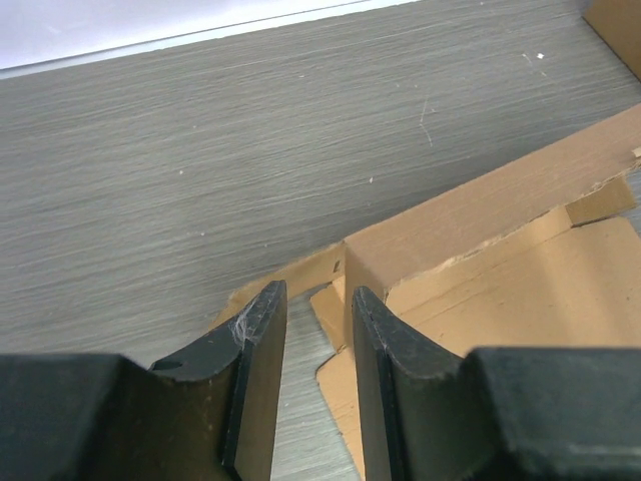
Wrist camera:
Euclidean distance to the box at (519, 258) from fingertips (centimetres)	33.1
